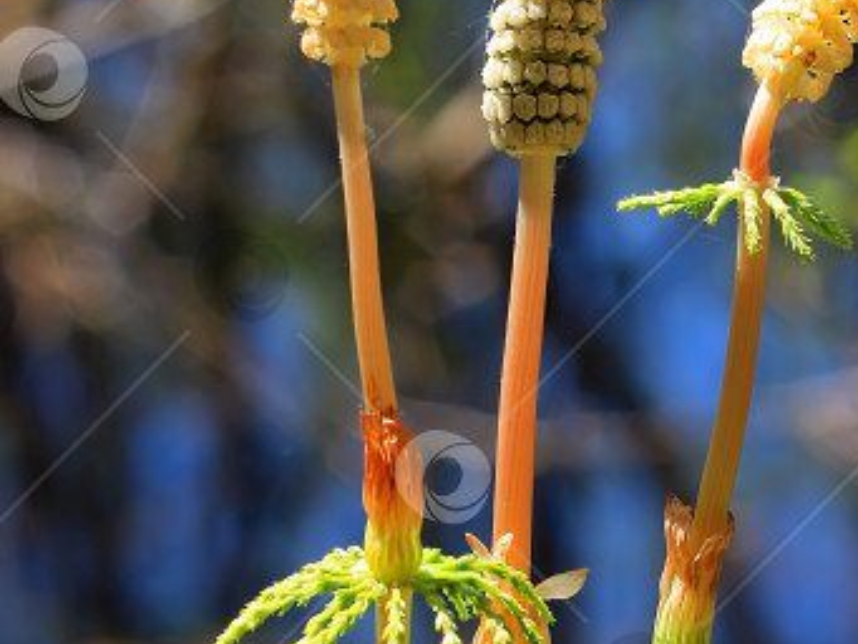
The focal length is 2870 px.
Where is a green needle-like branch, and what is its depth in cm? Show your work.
Location: (363, 592)
Edges: (217, 637), (574, 582)
Apparent size = √((574 - 217)² + (637 - 582)²) = 361 px
Real size ≈ 2.5 cm
Distance from the camera = focal length × real size / apparent size = 2870 × 2.5 / 361 = 19.9 cm
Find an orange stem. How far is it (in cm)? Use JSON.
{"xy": [703, 527], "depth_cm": 21.0}
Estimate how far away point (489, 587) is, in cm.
20.0
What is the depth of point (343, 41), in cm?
20.5
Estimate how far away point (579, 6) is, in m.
0.20
